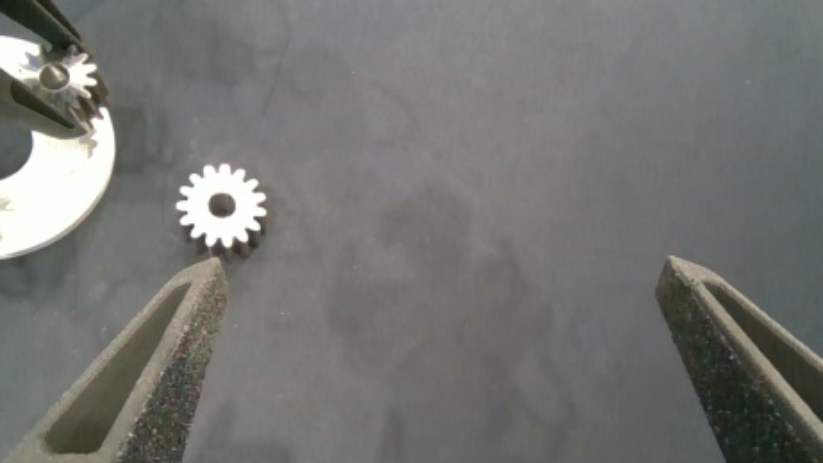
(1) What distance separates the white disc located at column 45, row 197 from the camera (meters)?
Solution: It's 0.337 m away.
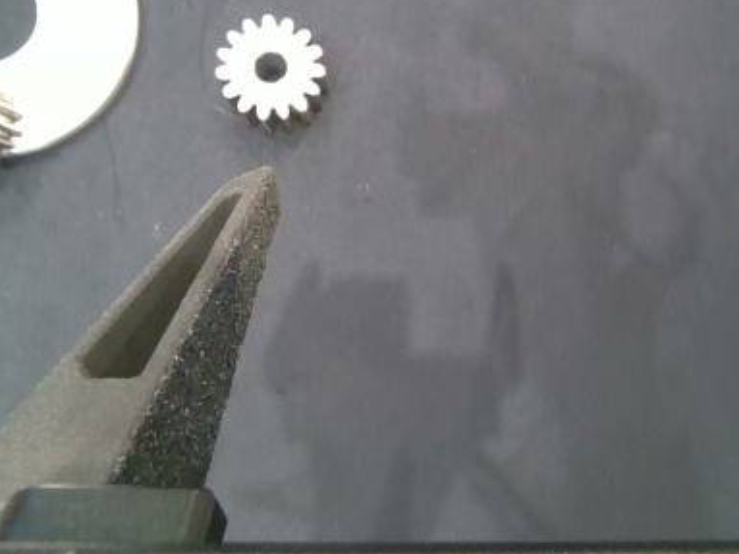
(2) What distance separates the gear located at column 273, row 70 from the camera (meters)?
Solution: It's 0.316 m away.
